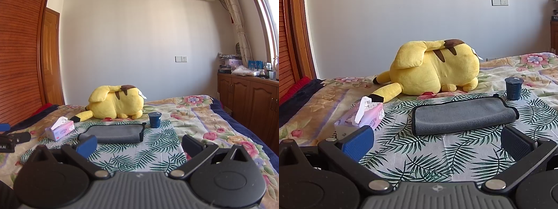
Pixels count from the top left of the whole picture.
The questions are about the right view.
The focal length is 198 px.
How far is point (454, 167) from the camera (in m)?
0.370
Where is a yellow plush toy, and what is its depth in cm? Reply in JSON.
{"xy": [437, 68], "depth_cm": 80.7}
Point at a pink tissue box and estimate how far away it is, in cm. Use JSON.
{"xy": [365, 117], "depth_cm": 49.6}
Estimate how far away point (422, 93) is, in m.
0.790
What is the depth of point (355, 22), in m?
1.675
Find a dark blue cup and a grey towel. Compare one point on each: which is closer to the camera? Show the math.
Dark blue cup: pixel (514, 88), depth ≈ 62.8 cm
Grey towel: pixel (463, 115), depth ≈ 56.1 cm
Compare the depths: 56.1 < 62.8
Closer: grey towel
